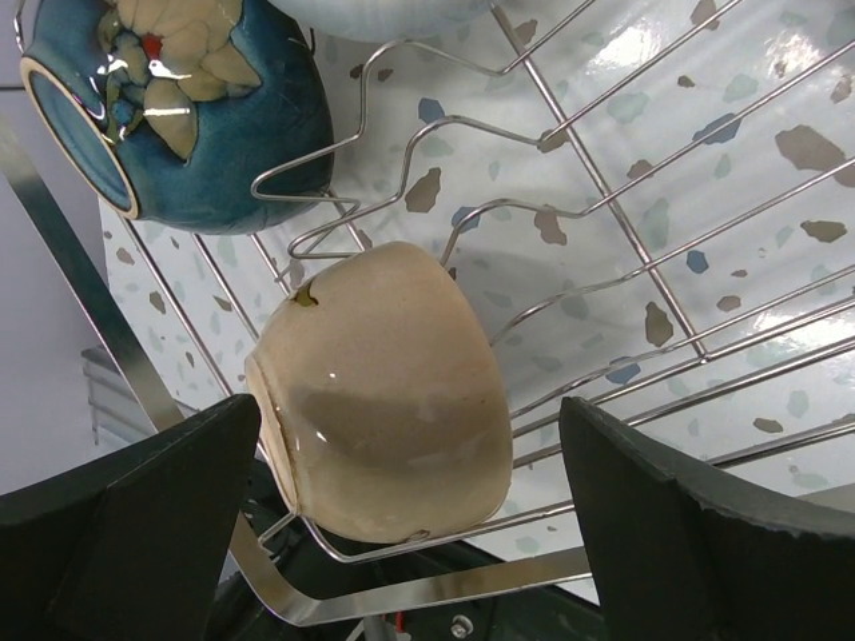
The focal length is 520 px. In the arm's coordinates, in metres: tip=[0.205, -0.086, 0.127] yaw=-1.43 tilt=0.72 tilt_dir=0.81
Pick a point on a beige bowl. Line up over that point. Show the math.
Beige bowl: at (374, 361)
Spot straight below the gripper: (424, 397)
Error right in the image ≈ -0.016 m
Error up in the image ≈ 0.010 m
Image right, in the arm's axes = (cos(yaw), sin(yaw)) = (cos(-1.43), sin(-1.43)) = (0.140, -0.990)
Image up, in the arm's axes = (-sin(yaw), cos(yaw)) = (0.990, 0.140)
Move = error right × image right + error up × image up = -0.016 × (0.140, -0.990) + 0.010 × (0.990, 0.140) = (0.008, 0.017) m
New position = tip + move = (0.205, -0.086) + (0.008, 0.017) = (0.213, -0.069) m
Distance to move = √(0.008² + 0.017²) = 0.019 m
Lined up to begin with (within 0.02 m)? 0.019 < 0.02, so yes
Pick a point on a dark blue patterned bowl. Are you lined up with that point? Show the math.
Dark blue patterned bowl: at (187, 120)
Spot straight below the gripper: (424, 397)
Error right in the image ≈ -0.086 m
Error up in the image ≈ 0.081 m
Image right, in the arm's axes = (cos(yaw), sin(yaw)) = (cos(-1.43), sin(-1.43)) = (0.140, -0.990)
Image up, in the arm's axes = (-sin(yaw), cos(yaw)) = (0.990, 0.140)
Move = error right × image right + error up × image up = -0.086 × (0.140, -0.990) + 0.081 × (0.990, 0.140) = (0.068, 0.096) m
New position = tip + move = (0.205, -0.086) + (0.068, 0.096) = (0.273, 0.010) m
Distance to move = √(0.068² + 0.096²) = 0.118 m
Lined up (within 0.02 m)? 0.118 ≥ 0.02, so no
